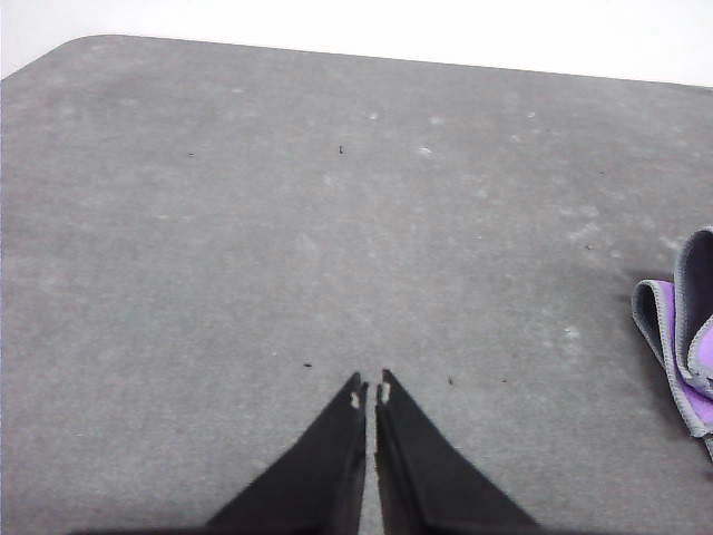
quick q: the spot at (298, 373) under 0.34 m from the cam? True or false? true
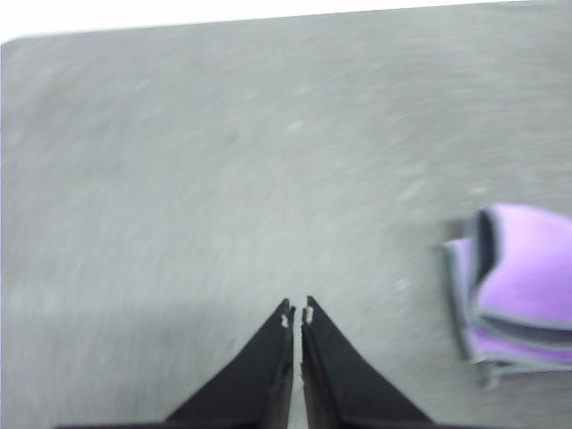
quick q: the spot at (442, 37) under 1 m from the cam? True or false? true
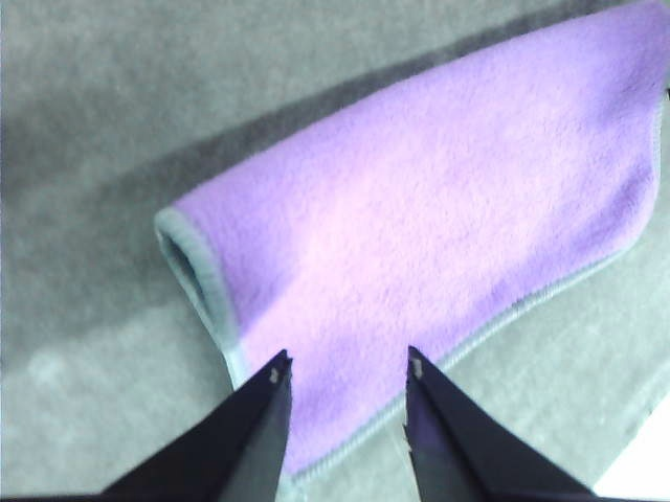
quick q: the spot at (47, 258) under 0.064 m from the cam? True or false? false
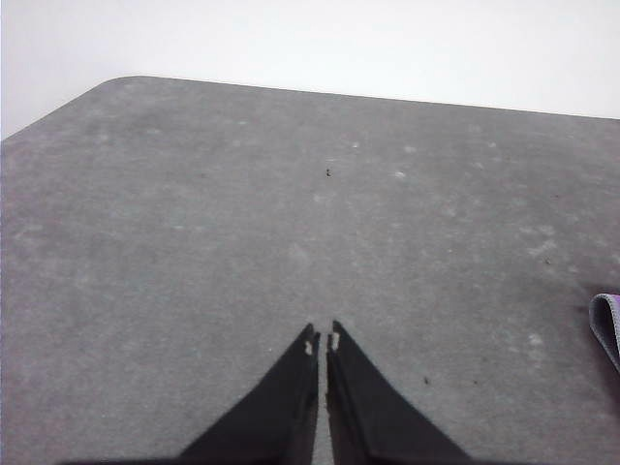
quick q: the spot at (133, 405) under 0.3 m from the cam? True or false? true
